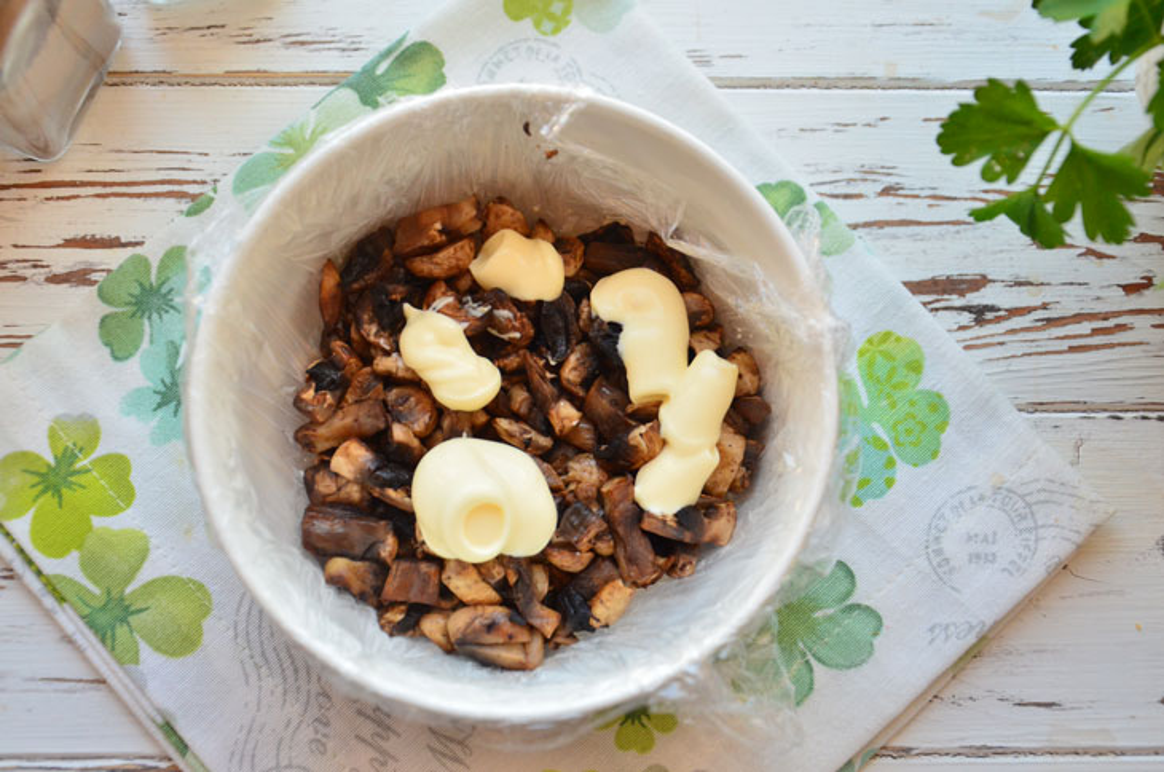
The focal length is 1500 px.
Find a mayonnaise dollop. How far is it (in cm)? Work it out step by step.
Location: (482, 501)
Edge pixels: (413, 479), (557, 523)
Size in the image = √((557 − 413)² + (523 − 479)²) = 151 px
True size ≈ 3.9 cm
Depth = focal length × true size / size in the image = 1500 × 3.9 / 151 = 38.7 cm
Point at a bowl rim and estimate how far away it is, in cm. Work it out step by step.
Location: (348, 662)
Edge pixels: (219, 275), (788, 571)
Size in the image = √((788 − 219)² + (571 − 275)²) = 641 px
True size ≈ 16.1 cm
Depth = focal length × true size / size in the image = 1500 × 16.1 / 641 = 37.7 cm
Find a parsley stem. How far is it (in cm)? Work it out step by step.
Location: (1085, 106)
Edge pixels: (1032, 187), (1153, 40)
Size in the image = √((1153 − 1032)² + (187 − 40)²) = 190 px
True size ≈ 4.8 cm
Depth = focal length × true size / size in the image = 1500 × 4.8 / 190 = 37.9 cm
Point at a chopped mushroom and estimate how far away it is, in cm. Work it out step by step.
Location: (629, 533)
Edge pixels: (614, 479), (643, 586)
Size in the image = √((643 − 614)² + (586 − 479)²) = 111 px
True size ≈ 2.9 cm
Depth = focal length × true size / size in the image = 1500 × 2.9 / 111 = 39.2 cm
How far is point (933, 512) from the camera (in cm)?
43.1
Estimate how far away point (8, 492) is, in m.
0.42
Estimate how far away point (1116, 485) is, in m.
0.45
